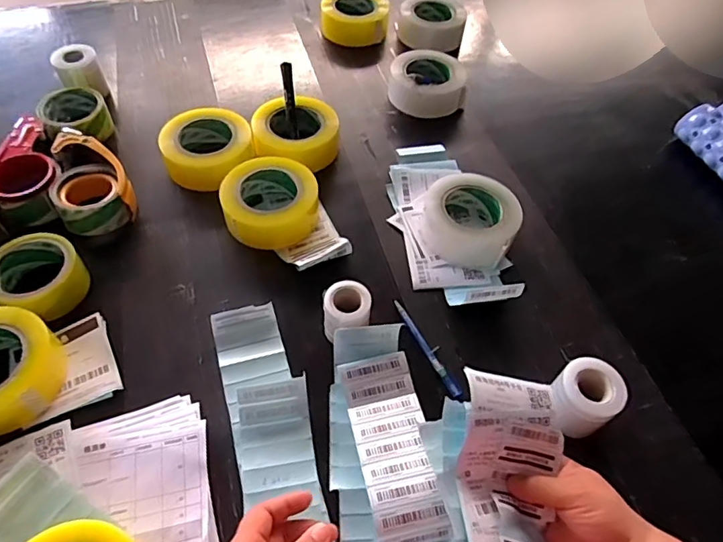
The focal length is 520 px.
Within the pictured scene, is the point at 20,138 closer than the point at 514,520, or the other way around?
the point at 514,520

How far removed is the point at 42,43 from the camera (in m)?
0.929

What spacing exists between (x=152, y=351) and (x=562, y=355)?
1.510 feet

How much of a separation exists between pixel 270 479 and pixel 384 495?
0.383ft

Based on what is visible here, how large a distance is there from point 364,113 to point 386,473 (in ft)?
1.847

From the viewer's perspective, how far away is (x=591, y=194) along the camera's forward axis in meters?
0.763

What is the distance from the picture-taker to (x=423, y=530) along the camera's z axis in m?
0.450

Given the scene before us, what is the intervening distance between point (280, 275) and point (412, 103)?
372 millimetres

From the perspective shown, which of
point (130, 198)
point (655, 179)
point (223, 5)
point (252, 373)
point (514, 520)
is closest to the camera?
point (514, 520)

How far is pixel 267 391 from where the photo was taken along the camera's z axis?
1.768ft

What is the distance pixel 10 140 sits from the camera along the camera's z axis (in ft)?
2.250

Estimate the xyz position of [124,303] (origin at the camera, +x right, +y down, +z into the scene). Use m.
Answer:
(-0.276, 0.038, 0.607)

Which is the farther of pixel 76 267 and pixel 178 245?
pixel 178 245

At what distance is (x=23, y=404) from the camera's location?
19.92 inches

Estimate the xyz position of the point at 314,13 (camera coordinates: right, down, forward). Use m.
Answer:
(-0.091, -0.498, 1.007)

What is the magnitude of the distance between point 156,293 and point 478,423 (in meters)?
0.399

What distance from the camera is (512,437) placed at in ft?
1.514

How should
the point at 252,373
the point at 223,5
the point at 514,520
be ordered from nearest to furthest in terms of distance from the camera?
1. the point at 514,520
2. the point at 252,373
3. the point at 223,5

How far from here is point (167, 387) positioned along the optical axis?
55.1 centimetres

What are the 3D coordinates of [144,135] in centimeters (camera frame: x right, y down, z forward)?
(-32.7, -20.5, 78.6)

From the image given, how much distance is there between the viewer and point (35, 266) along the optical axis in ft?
2.037

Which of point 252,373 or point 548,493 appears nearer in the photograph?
point 548,493

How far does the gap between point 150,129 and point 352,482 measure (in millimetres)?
601
